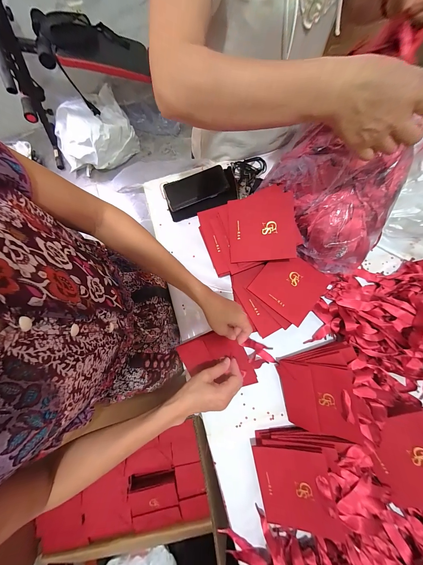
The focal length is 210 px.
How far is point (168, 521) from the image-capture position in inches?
24.11

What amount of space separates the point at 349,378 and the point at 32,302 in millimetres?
481

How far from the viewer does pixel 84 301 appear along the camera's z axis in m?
0.234

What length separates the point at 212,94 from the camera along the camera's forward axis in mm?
259

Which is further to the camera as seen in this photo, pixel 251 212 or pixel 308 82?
pixel 251 212

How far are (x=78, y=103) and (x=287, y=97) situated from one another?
1700 mm

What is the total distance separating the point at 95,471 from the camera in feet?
1.037

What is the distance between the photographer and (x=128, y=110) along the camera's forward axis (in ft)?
5.007

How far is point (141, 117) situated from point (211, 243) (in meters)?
1.529

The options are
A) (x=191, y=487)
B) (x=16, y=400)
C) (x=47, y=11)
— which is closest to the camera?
(x=16, y=400)

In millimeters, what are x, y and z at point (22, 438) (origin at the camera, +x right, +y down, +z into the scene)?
(-156, 129, 171)

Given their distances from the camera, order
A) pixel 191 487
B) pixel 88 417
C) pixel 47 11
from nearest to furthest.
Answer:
pixel 88 417 < pixel 191 487 < pixel 47 11

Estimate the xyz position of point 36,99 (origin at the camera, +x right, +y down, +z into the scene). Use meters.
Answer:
(-1.061, -1.107, 1.259)

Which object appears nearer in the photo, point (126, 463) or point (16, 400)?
point (16, 400)

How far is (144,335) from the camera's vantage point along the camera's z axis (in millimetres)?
405

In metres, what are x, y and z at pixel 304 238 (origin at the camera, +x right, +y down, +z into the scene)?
(0.206, -0.098, 0.462)

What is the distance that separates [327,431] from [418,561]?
0.274 metres

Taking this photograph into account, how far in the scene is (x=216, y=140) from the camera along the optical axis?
556mm

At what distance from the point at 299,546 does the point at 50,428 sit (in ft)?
1.819

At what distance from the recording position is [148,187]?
578mm

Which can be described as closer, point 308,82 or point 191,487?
point 308,82

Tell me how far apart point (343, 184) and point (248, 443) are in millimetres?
582

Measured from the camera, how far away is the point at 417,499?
38.2 centimetres
